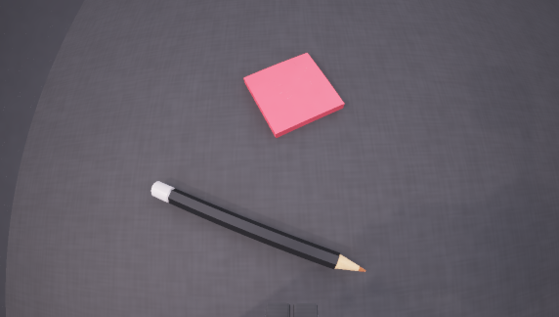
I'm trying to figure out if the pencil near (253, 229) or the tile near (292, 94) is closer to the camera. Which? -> the pencil
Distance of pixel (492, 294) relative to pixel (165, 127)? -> 10.1 inches
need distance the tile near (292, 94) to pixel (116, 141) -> 5.3 inches
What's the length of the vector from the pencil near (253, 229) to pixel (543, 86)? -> 12.1 inches
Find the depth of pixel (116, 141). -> 8.0 inches
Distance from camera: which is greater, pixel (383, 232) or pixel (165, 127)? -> pixel (165, 127)
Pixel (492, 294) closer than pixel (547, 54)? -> yes
